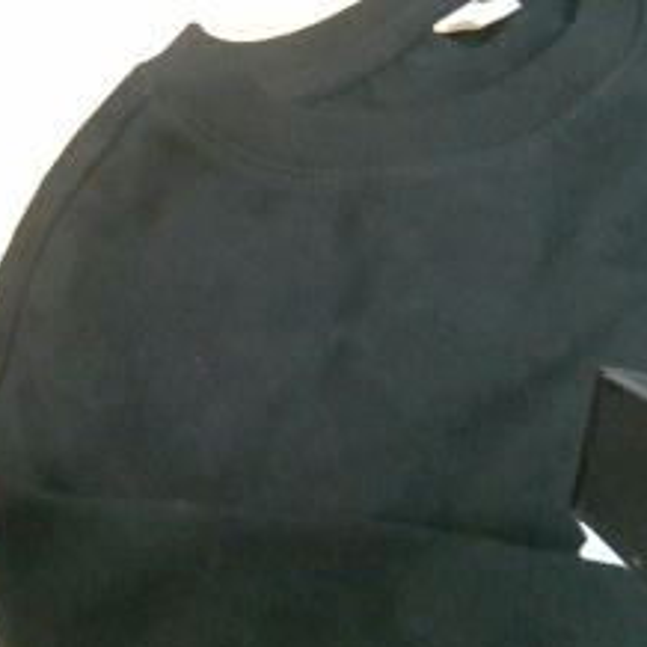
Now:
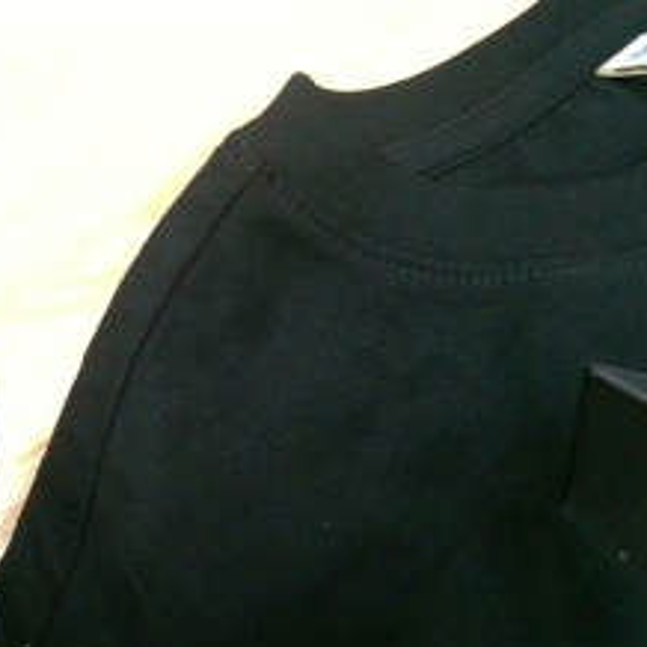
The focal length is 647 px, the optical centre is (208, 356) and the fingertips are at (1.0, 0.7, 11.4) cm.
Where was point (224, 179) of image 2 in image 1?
[129, 98]
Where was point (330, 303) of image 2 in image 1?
[210, 197]
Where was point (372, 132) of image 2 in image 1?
[252, 70]
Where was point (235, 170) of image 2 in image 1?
[138, 92]
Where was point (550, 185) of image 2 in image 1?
[388, 110]
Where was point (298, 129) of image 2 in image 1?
[190, 64]
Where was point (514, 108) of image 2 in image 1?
[369, 56]
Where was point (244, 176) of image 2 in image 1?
[144, 96]
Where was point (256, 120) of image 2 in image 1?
[157, 56]
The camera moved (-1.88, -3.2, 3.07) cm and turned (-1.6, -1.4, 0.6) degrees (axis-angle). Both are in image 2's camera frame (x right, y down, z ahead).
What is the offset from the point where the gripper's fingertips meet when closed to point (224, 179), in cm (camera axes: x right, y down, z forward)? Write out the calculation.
In image 1: (129, 98)
Lens distortion: small
Without the rotation = (129, 98) rotated by (1.6, 1.4, -0.6) degrees = (141, 78)
Disparity in y = 78 - 179 = -101 px
Pixels from centre = 78 - 356 = -278 px
Depth = (focal length * move down - pixels from centre * move ahead) / disparity = (647 * (-3.2) - (-278) * 3.07) / (-101) = (-2070.4 - (-853.46)) / (-101) = -1216.94 / (-101) = 12.0 cm
Right of the camera = (x - centre x) * depth / focal length = (224 - 208) * 12.0 / 647 = 0.3 cm
Down from the camera = (y - centre y) * depth / focal length = (179 - 356) * 12.0 / 647 = -3.3 cm
Offset = (right, down, depth) - fingertips = (0.3, -3.3, 12.0) - (1.0, 0.7, 11.4) = (-0.7, -4.0, 0.6) cm
Would closing now pinch that exact spot? no
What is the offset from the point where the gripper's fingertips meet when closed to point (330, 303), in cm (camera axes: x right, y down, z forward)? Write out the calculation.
In image 1: (210, 197)
Lens distortion: small
Without the rotation = (210, 197) rotated by (1.6, 1.4, -0.6) degrees = (224, 178)
Disparity in y = 178 - 303 = -125 px
Pixels from centre = 178 - 356 = -178 px
Depth = (focal length * move down - pixels from centre * move ahead) / disparity = (647 * (-3.2) - (-178) * 3.07) / (-125) = (-2070.4 - (-546.46)) / (-125) = -1523.94 / (-125) = 12.2 cm
Right of the camera = (x - centre x) * depth / focal length = (330 - 208) * 12.2 / 647 = 2.3 cm
Down from the camera = (y - centre y) * depth / focal length = (303 - 356) * 12.2 / 647 = -1.0 cm
Offset = (right, down, depth) - fingertips = (2.3, -1.0, 12.2) - (1.0, 0.7, 11.4) = (1.3, -1.7, 0.8) cm
Would closing now pinch that exact spot? maybe
